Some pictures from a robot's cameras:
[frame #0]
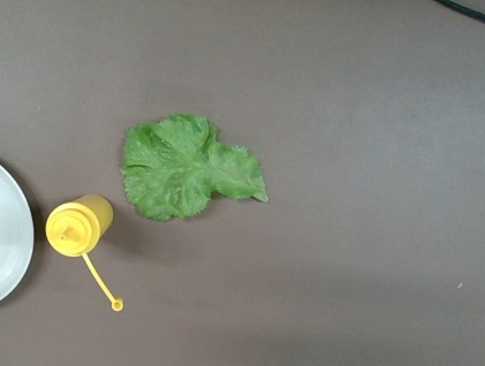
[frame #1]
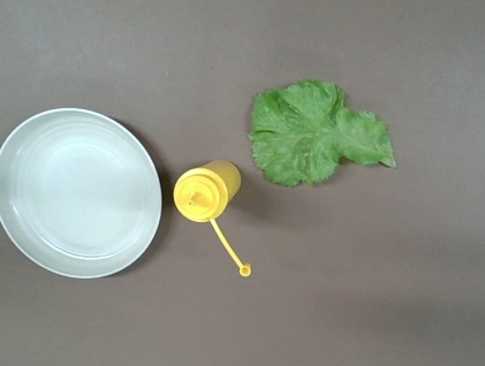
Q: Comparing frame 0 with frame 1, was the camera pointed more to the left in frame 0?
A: no
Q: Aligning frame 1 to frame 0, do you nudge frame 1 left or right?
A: left
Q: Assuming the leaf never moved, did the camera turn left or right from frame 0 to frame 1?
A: left
